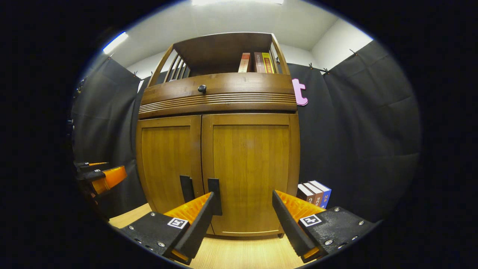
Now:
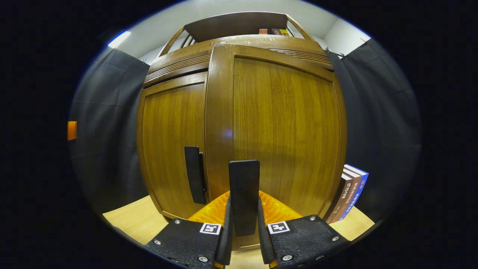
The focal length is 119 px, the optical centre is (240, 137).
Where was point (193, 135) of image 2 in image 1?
[184, 166]
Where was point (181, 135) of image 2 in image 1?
[175, 164]
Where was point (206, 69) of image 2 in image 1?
[191, 114]
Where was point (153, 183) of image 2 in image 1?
[154, 198]
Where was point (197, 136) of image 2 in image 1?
[187, 167]
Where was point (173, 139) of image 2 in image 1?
[169, 167]
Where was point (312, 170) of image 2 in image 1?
[269, 191]
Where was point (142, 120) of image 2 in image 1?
[141, 149]
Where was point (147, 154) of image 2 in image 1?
[148, 176]
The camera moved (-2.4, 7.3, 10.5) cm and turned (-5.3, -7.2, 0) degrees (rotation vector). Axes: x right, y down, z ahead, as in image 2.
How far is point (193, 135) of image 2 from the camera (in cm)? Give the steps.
Match in image 1: (184, 166)
Lens distortion: too large to triangulate
Estimated depth: about 25.3 cm
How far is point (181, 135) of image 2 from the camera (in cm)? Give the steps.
Match in image 1: (175, 164)
Lens distortion: too large to triangulate
Estimated depth: about 25.8 cm
